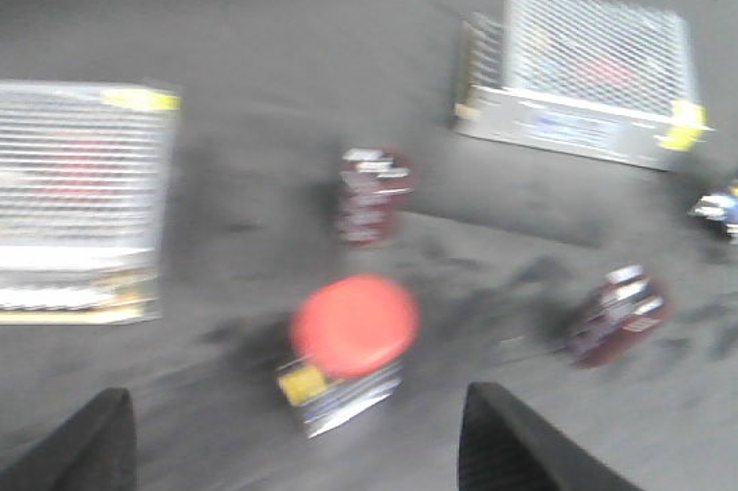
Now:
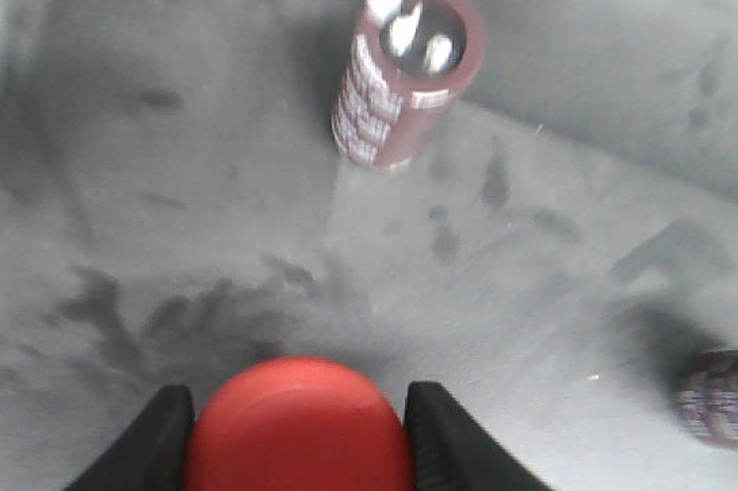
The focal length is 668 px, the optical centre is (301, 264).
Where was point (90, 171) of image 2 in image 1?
[206, 267]
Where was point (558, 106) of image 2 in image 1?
[458, 207]
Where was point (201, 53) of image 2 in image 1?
[257, 203]
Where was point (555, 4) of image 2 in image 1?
[445, 160]
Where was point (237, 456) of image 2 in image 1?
on the gripper
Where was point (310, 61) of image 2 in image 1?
[318, 200]
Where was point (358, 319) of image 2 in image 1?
hidden
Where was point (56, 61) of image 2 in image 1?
[178, 215]
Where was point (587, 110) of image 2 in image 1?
[474, 208]
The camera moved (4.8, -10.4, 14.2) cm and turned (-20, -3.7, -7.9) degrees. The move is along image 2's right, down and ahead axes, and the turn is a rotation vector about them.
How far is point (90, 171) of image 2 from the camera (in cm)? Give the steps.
Same point in image 1: (206, 267)
Lens distortion: small
Without the rotation = (206, 267) rotated by (20, 3.7, 7.9) degrees = (263, 15)
Shift in x = 263 - 90 = 173 px
Pixels from centre = 263 - 301 = -38 px
Depth = (focal length * move right - pixels from centre * move ahead) / shift = (668 * 4.8 - (-38) * 14.2) / 173 = (3206.4 - (-539.6)) / 173 = 3746 / 173 = 21.7 cm
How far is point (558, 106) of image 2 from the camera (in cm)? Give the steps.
Same point in image 1: (458, 207)
Lens distortion: small
Without the rotation = (458, 207) rotated by (20, 3.7, 7.9) degrees = (546, -19)
Shift in y = -19 - 106 = -125 px
Pixels from centre = -19 - 264 = -283 px
Depth = (focal length * move down - pixels from centre * move ahead) / shift = (668 * (-10.4) - (-283) * 14.2) / (-125) = (-6947.2 - (-4018.6)) / (-125) = -2928.6 / (-125) = 23.4 cm
